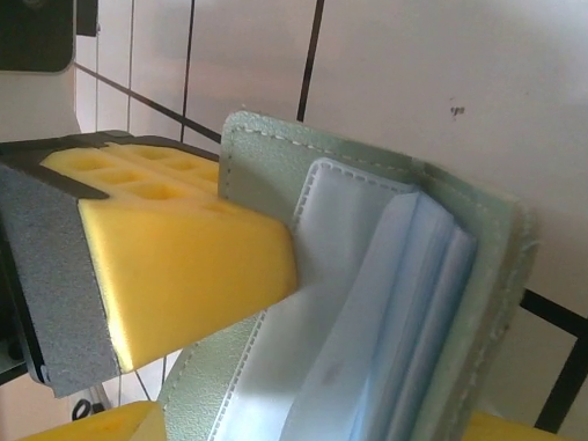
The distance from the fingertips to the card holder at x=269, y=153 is 2.1 in.
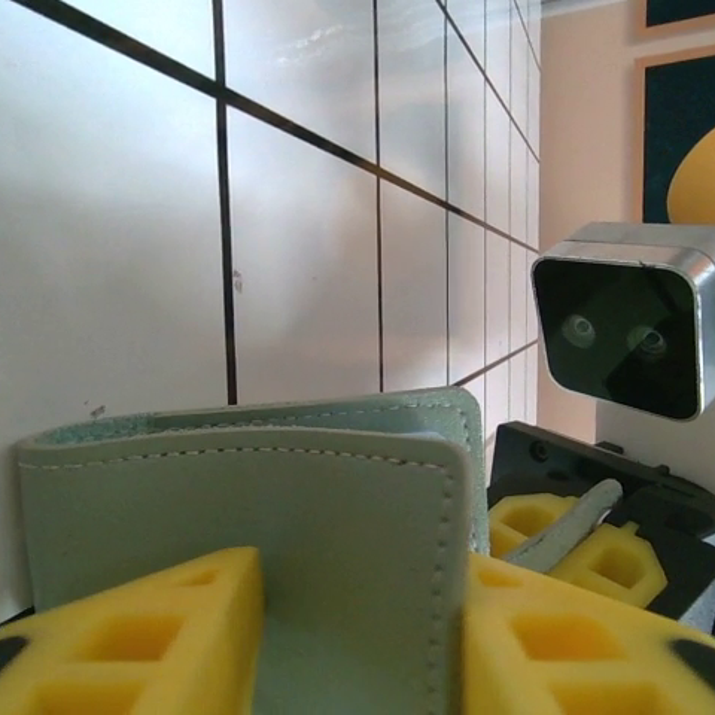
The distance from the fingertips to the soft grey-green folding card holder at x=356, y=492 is 0.7 in.
